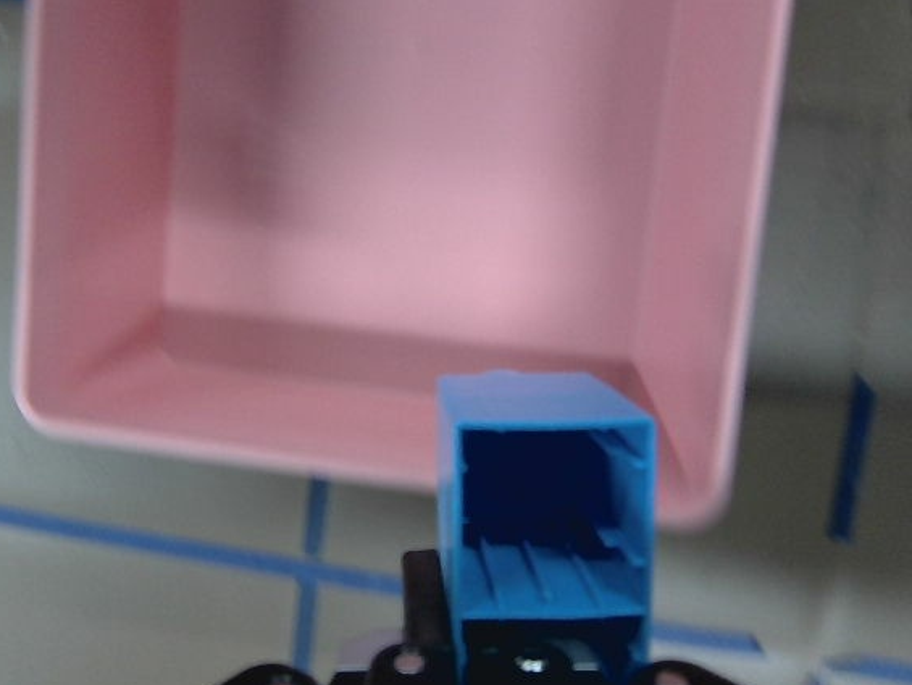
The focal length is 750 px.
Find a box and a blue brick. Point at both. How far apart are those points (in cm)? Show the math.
Box: at (362, 173), depth ≈ 34.4 cm
Blue brick: at (546, 498), depth ≈ 17.0 cm
Difference in the image plane ≈ 11.9 cm
Depth difference = 34.4 − 17.0 = 17.4 cm
Distance = √(difference in the image plane² + depth difference²) = √(11.9² + 17.4²) = 21.1 cm
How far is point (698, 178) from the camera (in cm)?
28.2
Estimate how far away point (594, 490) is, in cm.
16.4
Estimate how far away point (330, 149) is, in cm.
34.4
